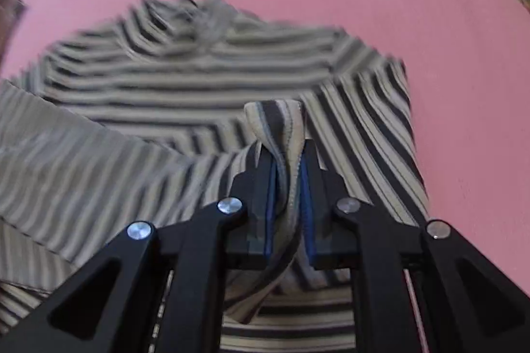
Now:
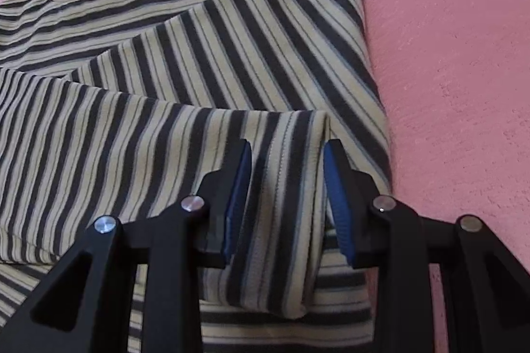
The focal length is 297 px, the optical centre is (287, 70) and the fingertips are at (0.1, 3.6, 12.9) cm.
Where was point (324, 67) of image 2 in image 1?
[387, 162]
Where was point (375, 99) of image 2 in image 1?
[423, 189]
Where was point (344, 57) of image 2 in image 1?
[401, 156]
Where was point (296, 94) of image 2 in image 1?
[368, 180]
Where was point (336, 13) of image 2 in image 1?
[393, 122]
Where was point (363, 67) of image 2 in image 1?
[414, 165]
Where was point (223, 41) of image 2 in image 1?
[312, 134]
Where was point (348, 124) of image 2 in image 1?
[406, 205]
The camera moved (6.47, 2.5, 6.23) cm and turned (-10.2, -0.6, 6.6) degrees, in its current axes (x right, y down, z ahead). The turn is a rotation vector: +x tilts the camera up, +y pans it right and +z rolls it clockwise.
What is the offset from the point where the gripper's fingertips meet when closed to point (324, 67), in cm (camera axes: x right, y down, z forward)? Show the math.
In image 1: (387, 162)
Lens distortion: too large to triangulate
Estimated depth ≈ 15.4 cm
Right of the camera = (x − centre x) × depth / focal length = (324 − 287) × 15.4 / 297 = 1.9 cm
Down from the camera = (y − centre y) × depth / focal length = (67 − 70) × 15.4 / 297 = -0.2 cm
From the fingertips = (right, down, depth) − fingertips = (1.9, -0.2, 15.4) − (0.1, 3.6, 12.9) = (1.8, -3.8, 2.5) cm
Between the fingers? no
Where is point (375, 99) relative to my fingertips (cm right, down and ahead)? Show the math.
In image 1: (423, 189)
Lens distortion: too large to triangulate
Estimated depth ≈ 13.6 cm
Right of the camera ≈ 4.2 cm
Down from the camera ≈ 1.4 cm
From the fingertips = (right, down, depth) − fingertips = (4.2, 1.4, 13.6) − (0.1, 3.6, 12.9) = (4.1, -2.2, 0.7) cm
Between the fingers? no
